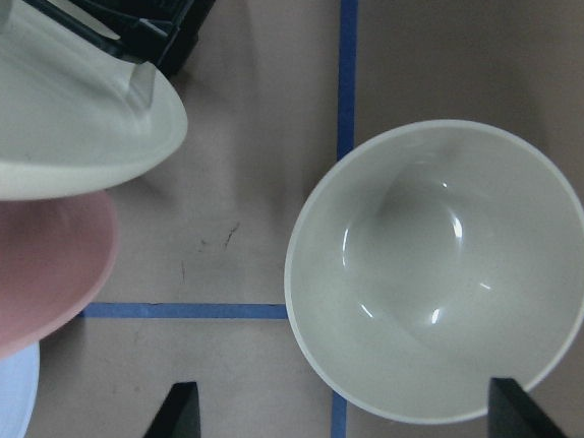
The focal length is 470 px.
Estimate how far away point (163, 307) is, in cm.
29.9
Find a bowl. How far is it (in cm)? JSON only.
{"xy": [440, 257], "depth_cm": 29.9}
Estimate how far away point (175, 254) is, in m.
0.29
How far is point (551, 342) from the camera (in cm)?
24.6
